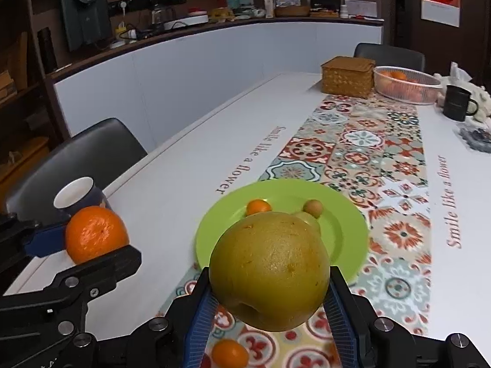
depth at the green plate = 344 mm
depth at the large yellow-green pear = 87 mm
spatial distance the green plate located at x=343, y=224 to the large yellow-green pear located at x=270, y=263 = 274 mm
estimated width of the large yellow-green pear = 45 mm
